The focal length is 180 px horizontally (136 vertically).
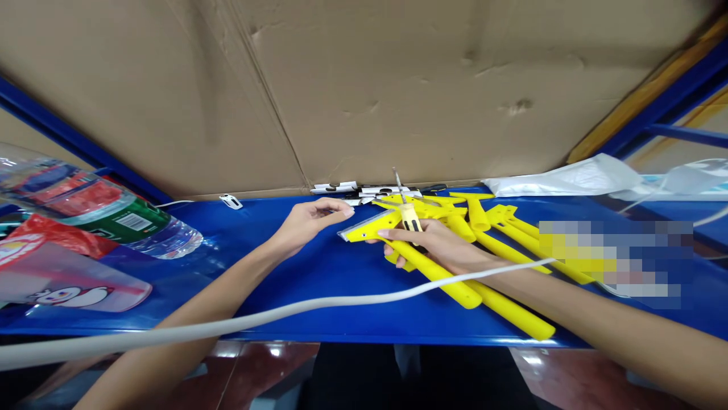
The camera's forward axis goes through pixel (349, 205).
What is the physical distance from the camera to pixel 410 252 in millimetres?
256

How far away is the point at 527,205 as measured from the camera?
446 mm

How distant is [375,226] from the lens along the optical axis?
0.927 feet

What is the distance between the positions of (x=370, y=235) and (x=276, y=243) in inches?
5.43

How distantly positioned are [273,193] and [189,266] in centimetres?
28.4

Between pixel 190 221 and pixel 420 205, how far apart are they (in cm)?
69.3

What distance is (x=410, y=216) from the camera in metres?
0.259

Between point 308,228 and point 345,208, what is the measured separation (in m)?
0.079

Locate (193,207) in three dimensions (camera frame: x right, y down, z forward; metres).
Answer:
(-0.509, 0.008, 0.584)

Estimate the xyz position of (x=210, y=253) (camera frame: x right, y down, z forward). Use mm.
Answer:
(-334, 153, 430)

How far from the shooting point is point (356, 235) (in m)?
0.281

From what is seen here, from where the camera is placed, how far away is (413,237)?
0.798 feet

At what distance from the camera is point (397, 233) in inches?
9.88

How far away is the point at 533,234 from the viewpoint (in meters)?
0.330

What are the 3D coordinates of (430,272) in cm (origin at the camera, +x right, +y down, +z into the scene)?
(10.9, 11.8, 24.0)

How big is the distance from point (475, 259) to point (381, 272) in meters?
0.185

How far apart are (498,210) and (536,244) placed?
97 mm

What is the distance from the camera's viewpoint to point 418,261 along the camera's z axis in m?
0.247
